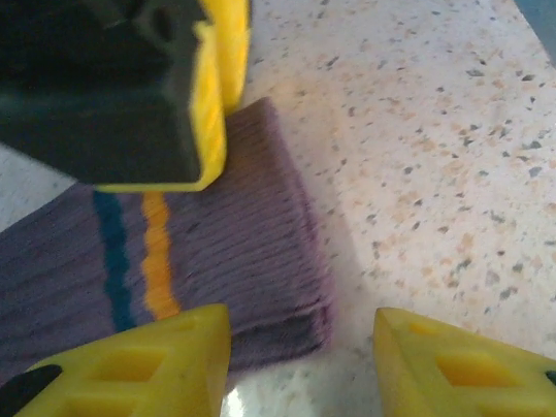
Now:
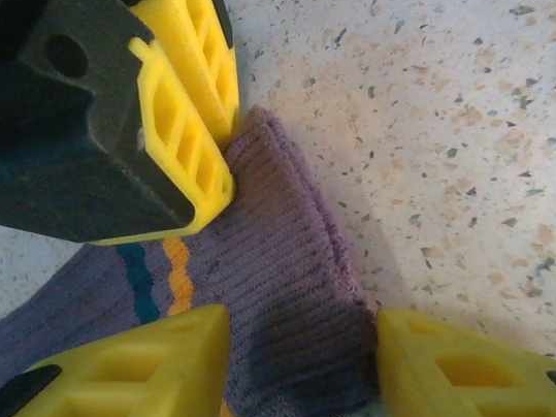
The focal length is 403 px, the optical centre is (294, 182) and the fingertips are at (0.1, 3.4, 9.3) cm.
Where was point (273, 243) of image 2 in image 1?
[254, 210]
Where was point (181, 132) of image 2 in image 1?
[208, 105]
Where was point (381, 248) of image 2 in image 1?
[340, 238]
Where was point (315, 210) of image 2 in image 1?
[295, 187]
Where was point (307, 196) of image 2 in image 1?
[289, 175]
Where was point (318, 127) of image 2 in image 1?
[301, 132]
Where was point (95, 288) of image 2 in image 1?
[61, 239]
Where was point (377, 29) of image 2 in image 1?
[363, 62]
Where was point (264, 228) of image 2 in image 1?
[248, 197]
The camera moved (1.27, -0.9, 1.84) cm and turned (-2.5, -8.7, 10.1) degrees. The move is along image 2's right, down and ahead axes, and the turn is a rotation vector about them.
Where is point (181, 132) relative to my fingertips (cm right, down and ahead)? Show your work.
In image 1: (208, 105)
Lens distortion: small
Corrected for the turn = (208, 105) rotated by (2.5, 8.7, -10.1) degrees = (256, 99)
Shift in x = 256 - 181 = 75 px
Pixels from centre = 256 - 294 = -38 px
Depth = (focal length · move right - pixels from centre · move ahead) / shift = (403 · 1.27 - (-38) · 1.84) / 75 = (511.81 - (-69.92)) / 75 = 581.73 / 75 = 7.8 cm
Right of the camera = (x - centre x) · depth / focal length = (181 - 294) · 7.8 / 403 = -2.2 cm
Down from the camera = (y - centre y) · depth / focal length = (132 - 182) · 7.8 / 403 = -1.0 cm
From the fingertips = (right, down, depth) - fingertips = (-2.2, -1.0, 7.8) - (0.1, 3.4, 9.3) = (-2.3, -4.4, -1.5) cm
Would the fingertips close on that exact spot? no
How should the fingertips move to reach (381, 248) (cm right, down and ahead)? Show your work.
In image 1: (340, 238)
Lens distortion: small
Corrected for the turn = (340, 238) rotated by (2.5, 8.7, -10.1) degrees = (411, 207)
Shift in y = 207 - 248 = -41 px
Pixels from centre = 207 - 182 = 25 px
Depth = (focal length · move down - pixels from centre · move ahead) / shift = (403 · (-0.9) - 25 · 1.84) / (-41) = (-362.7 - 46) / (-41) = -408.7 / (-41) = 10.0 cm
Right of the camera = (x - centre x) · depth / focal length = (381 - 294) · 10.0 / 403 = 2.2 cm
Down from the camera = (y - centre y) · depth / focal length = (248 - 182) · 10.0 / 403 = 1.6 cm
From the fingertips = (right, down, depth) - fingertips = (2.2, 1.6, 10.0) - (0.1, 3.4, 9.3) = (2.1, -1.8, 0.7) cm
Would the fingertips close on that exact spot? maybe
